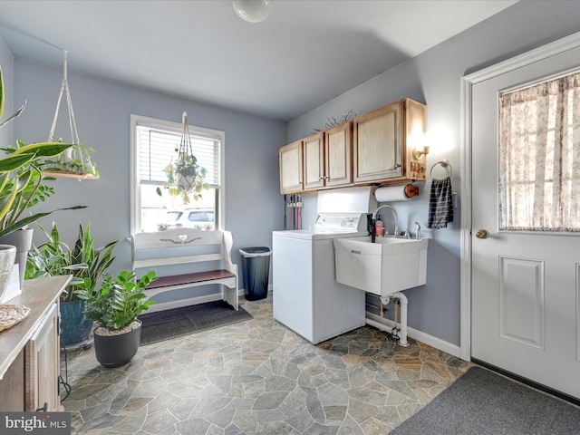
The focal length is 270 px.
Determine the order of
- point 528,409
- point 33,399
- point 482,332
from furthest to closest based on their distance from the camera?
point 482,332 → point 528,409 → point 33,399

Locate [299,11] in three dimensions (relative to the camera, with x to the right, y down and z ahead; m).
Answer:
(0.07, -1.44, 1.90)

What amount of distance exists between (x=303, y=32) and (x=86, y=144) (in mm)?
2373

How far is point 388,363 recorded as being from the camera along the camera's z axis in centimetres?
206

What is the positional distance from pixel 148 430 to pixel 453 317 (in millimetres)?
2209

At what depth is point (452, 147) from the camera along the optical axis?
2.17 meters

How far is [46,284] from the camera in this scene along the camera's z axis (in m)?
1.28

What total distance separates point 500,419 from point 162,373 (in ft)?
6.99

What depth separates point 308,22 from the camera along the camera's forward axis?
200 cm

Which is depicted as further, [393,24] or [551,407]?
[393,24]

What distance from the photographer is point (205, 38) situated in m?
2.18

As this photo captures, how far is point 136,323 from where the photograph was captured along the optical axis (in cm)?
211

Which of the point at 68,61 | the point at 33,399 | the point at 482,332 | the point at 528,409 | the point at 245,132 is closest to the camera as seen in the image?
the point at 33,399

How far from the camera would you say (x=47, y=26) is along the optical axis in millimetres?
2041

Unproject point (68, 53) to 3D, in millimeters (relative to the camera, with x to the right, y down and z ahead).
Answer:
(-1940, -1432, 2375)

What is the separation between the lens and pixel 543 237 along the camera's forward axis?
172cm

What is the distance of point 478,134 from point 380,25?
110 centimetres

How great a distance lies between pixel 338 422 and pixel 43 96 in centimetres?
361

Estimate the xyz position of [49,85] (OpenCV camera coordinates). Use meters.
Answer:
(-2.29, -1.26, 2.58)

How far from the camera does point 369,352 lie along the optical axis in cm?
223

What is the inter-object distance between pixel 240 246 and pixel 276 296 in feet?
3.78

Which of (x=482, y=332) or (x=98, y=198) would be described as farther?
(x=98, y=198)
